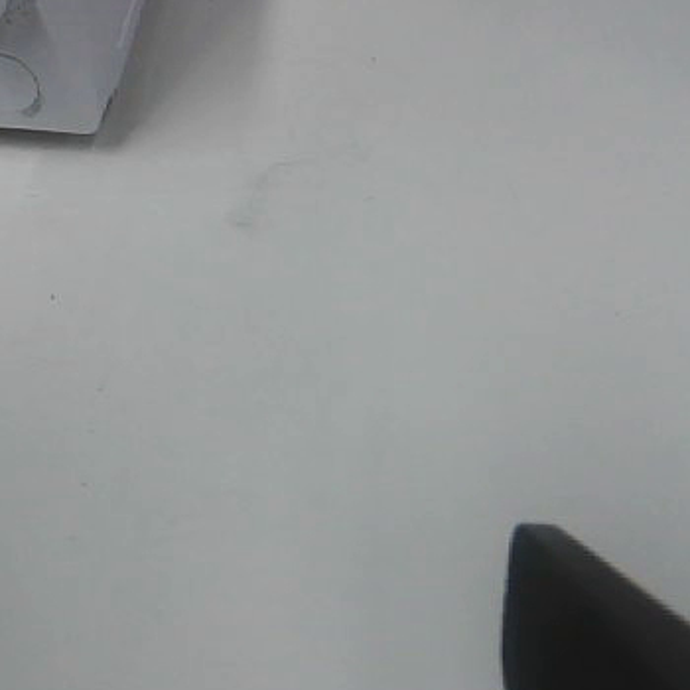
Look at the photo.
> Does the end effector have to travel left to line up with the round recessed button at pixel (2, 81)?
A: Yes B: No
A
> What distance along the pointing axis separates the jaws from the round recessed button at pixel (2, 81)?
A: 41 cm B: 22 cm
A
